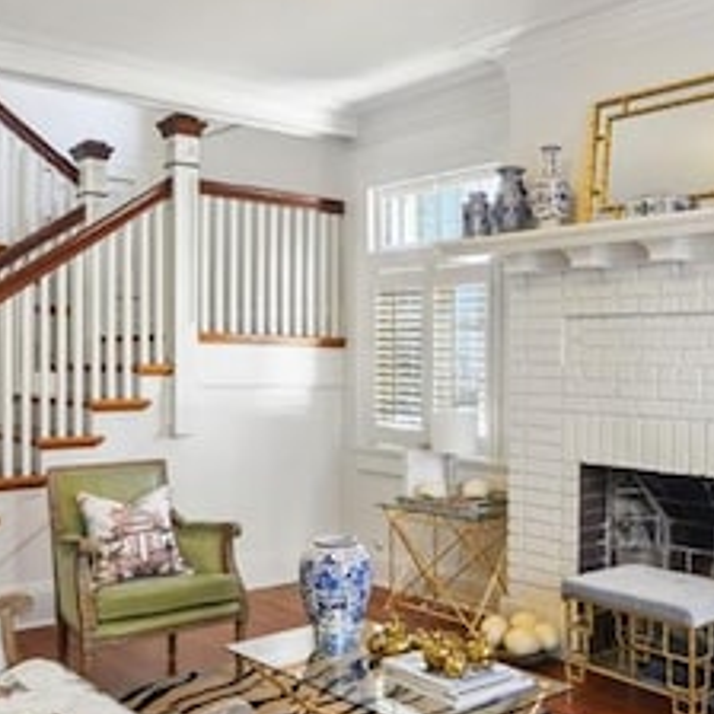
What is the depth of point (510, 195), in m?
4.762
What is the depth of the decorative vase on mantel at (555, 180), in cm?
458.6
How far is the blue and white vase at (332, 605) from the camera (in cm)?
321.3
